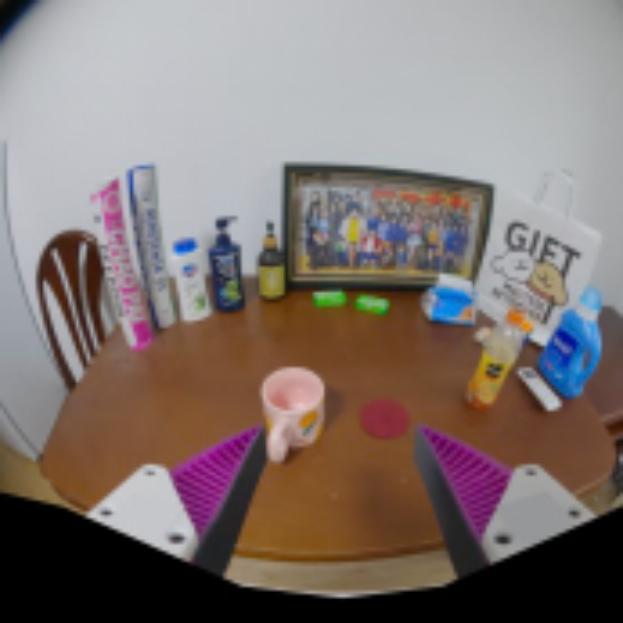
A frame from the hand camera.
What is the true 3D distance from the orange bottle seen at [495, 369] to point [163, 91]? No need to be exact. Tell me briefly. Around 1.09 metres, point to point.
Would point [570, 343] be more than 1 metre from the camera in this shot? (yes/no) no
Depth reading at the small red disc seen at [387, 423]? No need to be exact. Answer in a sentence. Its depth is about 0.52 metres.
